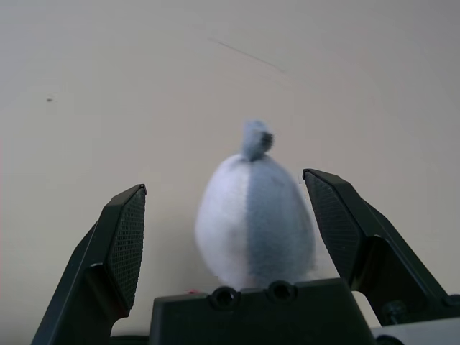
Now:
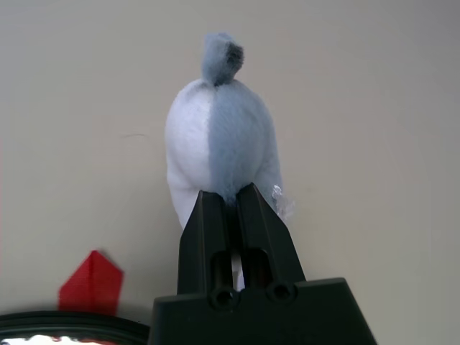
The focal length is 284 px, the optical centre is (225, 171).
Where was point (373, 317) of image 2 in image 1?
out of view
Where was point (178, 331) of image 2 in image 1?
on the gripper
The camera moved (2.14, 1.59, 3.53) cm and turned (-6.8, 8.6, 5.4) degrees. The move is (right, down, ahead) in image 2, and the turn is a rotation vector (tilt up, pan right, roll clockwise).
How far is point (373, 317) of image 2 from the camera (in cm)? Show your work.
Same point in image 1: out of view, so can't triangulate
Depth: about 17.4 cm
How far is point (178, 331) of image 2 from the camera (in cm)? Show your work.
Same point in image 1: it moves with the camera, so can't triangulate
Depth: about 5.7 cm
